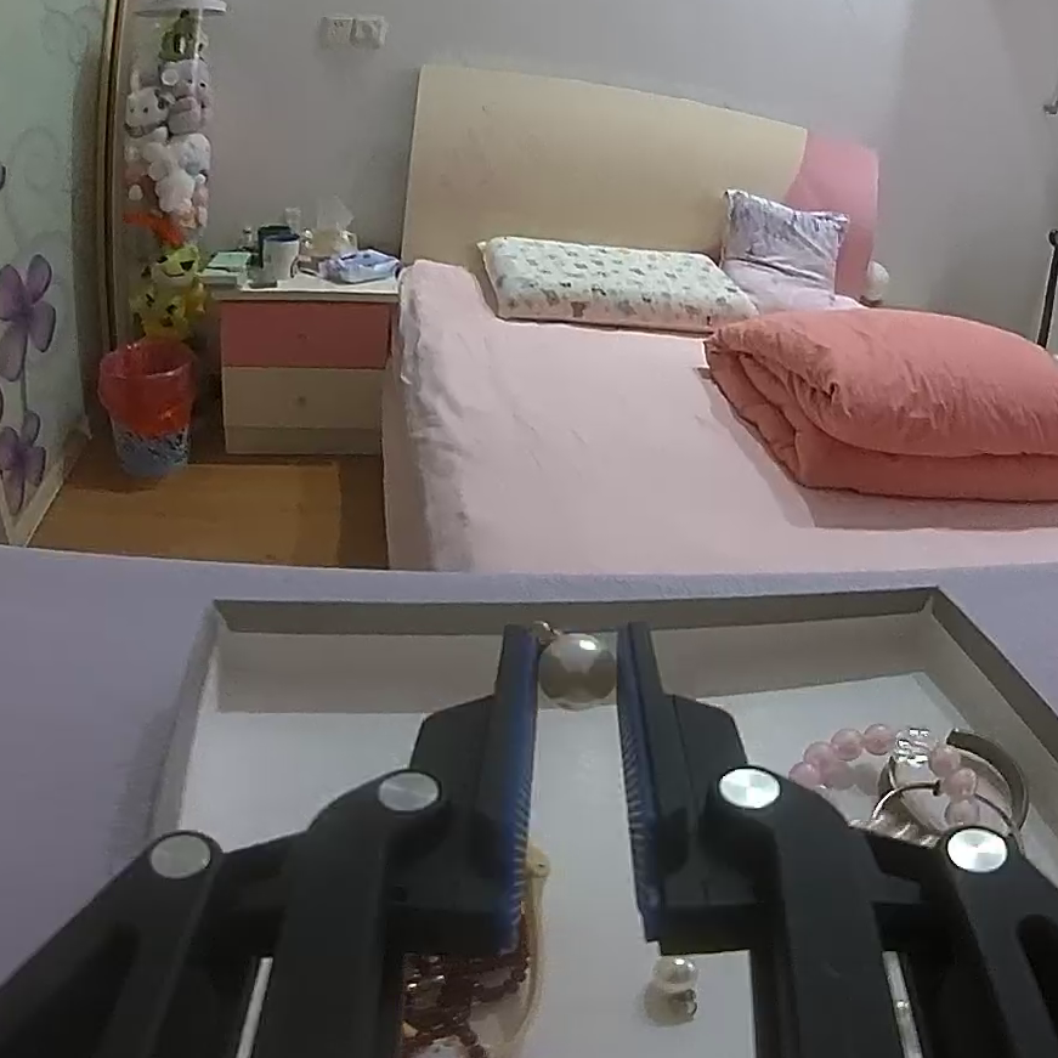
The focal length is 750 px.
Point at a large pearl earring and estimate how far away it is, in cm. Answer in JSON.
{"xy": [575, 673], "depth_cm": 12.8}
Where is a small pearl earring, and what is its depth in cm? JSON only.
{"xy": [674, 980], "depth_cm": 17.1}
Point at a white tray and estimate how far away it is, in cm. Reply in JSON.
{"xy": [1054, 744], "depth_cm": 24.8}
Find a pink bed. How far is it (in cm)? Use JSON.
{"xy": [641, 426], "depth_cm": 128.9}
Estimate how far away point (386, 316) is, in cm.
175.7
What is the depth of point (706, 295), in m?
1.80
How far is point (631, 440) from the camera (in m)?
1.24
